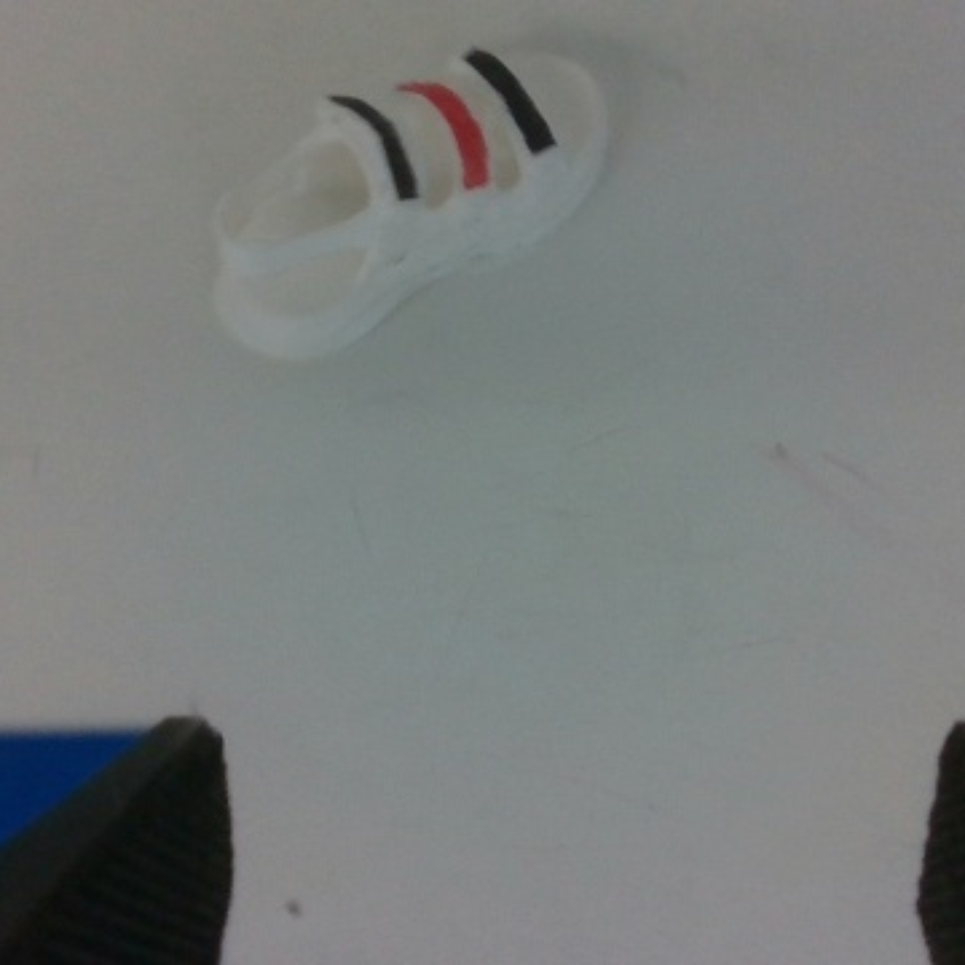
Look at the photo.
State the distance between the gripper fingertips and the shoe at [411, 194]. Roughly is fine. 10 in
